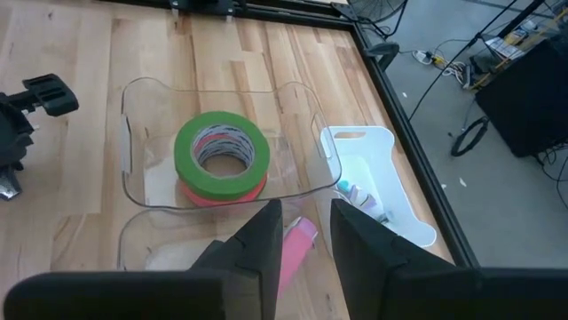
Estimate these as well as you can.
Prompt: check: width of the green tape roll < 10 inches?
Response: yes

Prompt: Depth of the green tape roll from the viewer?
Response: 15.7 inches

